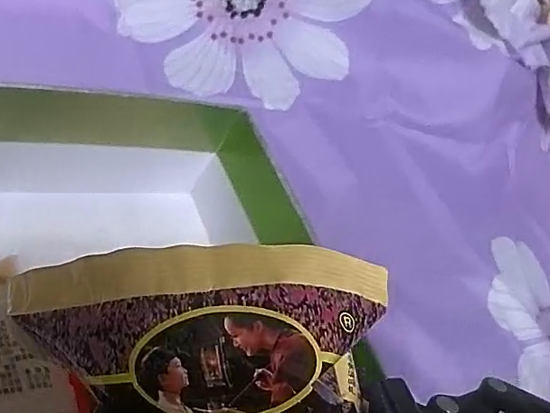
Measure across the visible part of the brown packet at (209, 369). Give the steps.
Real size ~ 6.1 cm
Endpoints: (49, 352), (356, 385)
Size in the image = sqrt((356 - 49)**2 + (385 - 352)**2) = 309 px
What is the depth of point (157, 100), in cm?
25.7
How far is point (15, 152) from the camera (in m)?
0.243
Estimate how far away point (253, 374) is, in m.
0.099
